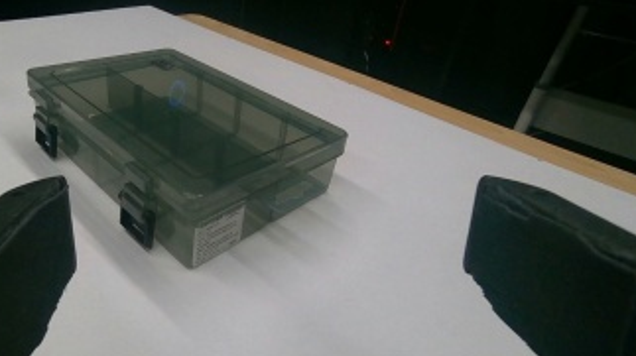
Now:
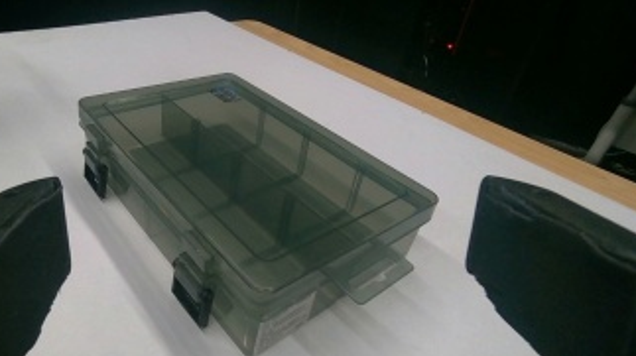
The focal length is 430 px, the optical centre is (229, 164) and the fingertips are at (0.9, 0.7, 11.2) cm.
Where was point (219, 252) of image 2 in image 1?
[157, 173]
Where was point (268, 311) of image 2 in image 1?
[201, 219]
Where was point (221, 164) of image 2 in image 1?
[165, 126]
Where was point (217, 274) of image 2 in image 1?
[156, 196]
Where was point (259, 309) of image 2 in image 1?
[192, 215]
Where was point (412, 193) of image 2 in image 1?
[323, 131]
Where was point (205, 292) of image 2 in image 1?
[147, 213]
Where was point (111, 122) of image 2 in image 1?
[62, 89]
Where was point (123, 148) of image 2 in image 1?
[72, 106]
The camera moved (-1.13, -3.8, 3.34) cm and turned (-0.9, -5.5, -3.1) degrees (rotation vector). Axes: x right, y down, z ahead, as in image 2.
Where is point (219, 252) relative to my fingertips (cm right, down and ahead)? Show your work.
Match in image 1: (157, 173)
Lens distortion: small
With the camera's turn undone = (157, 173) rotated by (0.9, 5.5, 3.1) degrees = (199, 163)
Disparity in y = 163 - 252 = -89 px
Pixels from centre = 163 - 164 = -1 px
Depth = (focal length * move down - pixels from centre * move ahead) / disparity = (430 * (-3.8) - (-1) * 3.34) / (-89) = (-1634 - (-3.34)) / (-89) = -1630.66 / (-89) = 18.3 cm
Right of the camera = (x - centre x) * depth / focal length = (219 - 229) * 18.3 / 430 = -0.4 cm
Down from the camera = (y - centre y) * depth / focal length = (252 - 164) * 18.3 / 430 = 3.7 cm
From the fingertips = (right, down, depth) - fingertips = (-0.4, 3.7, 18.3) - (0.9, 0.7, 11.2) = (-1.3, 3.0, 7.1) cm
Would closing now pinch that exact spot? no
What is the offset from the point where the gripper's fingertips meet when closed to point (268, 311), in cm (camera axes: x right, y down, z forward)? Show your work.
Match in image 1: (201, 219)
Lens distortion: small
With the camera's turn undone = (201, 219) rotated by (0.9, 5.5, 3.1) degrees = (240, 212)
Disparity in y = 212 - 311 = -99 px
Pixels from centre = 212 - 164 = 48 px
Depth = (focal length * move down - pixels from centre * move ahead) / disparity = (430 * (-3.8) - 48 * 3.34) / (-99) = (-1634 - 160.32) / (-99) = -1794.32 / (-99) = 18.1 cm
Right of the camera = (x - centre x) * depth / focal length = (268 - 229) * 18.1 / 430 = 1.6 cm
Down from the camera = (y - centre y) * depth / focal length = (311 - 164) * 18.1 / 430 = 6.2 cm
From the fingertips = (right, down, depth) - fingertips = (1.6, 6.2, 18.1) - (0.9, 0.7, 11.2) = (0.7, 5.5, 6.9) cm
Would closing now pinch that exact spot? no
